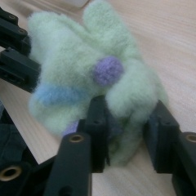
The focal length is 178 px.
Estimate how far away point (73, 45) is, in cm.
9.3
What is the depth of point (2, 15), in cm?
15.3
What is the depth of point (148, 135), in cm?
8.1
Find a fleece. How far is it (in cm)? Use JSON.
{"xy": [127, 131], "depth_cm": 8.8}
